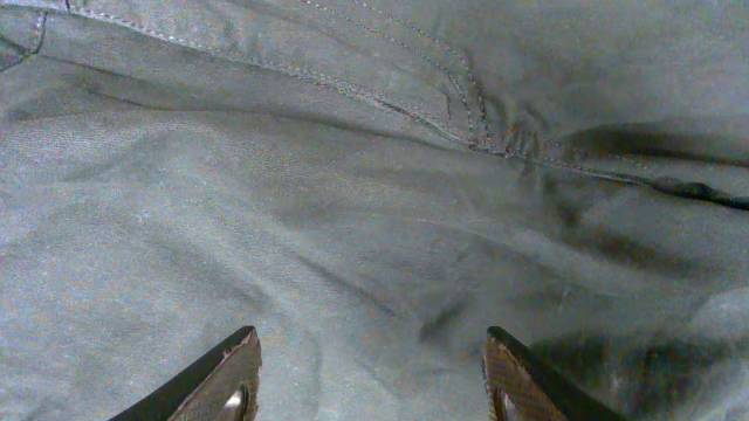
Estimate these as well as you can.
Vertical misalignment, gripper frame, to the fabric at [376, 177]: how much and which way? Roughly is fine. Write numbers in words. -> Fourteen millimetres up
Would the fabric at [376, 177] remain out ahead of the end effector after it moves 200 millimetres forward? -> No
